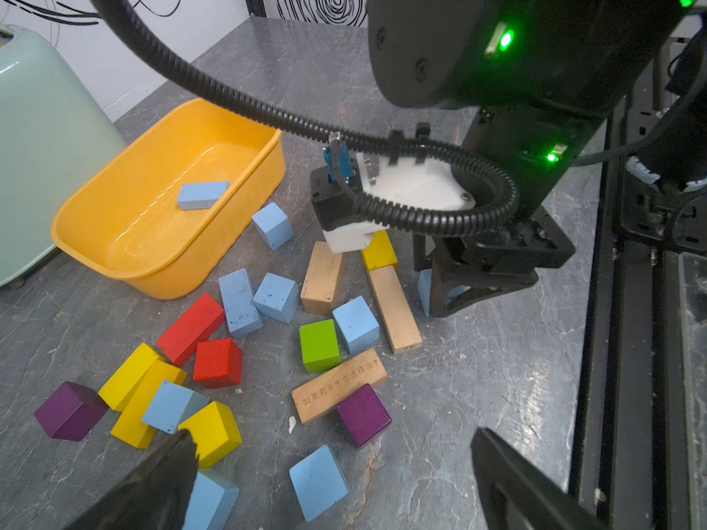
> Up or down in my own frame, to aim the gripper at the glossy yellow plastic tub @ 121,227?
down
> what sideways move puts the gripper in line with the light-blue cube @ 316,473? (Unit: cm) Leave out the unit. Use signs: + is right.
-1.1
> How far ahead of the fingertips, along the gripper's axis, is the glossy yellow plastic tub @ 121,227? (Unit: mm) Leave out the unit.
274
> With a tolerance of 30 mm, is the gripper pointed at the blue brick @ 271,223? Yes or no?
No.
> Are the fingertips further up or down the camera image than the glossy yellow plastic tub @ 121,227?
Down.
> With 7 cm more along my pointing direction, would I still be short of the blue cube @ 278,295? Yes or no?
Yes.
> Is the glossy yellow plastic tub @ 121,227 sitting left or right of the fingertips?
left
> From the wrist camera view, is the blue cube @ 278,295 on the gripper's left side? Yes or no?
Yes.
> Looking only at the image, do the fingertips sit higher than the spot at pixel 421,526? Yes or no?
Yes.
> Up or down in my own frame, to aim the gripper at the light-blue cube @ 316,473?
down
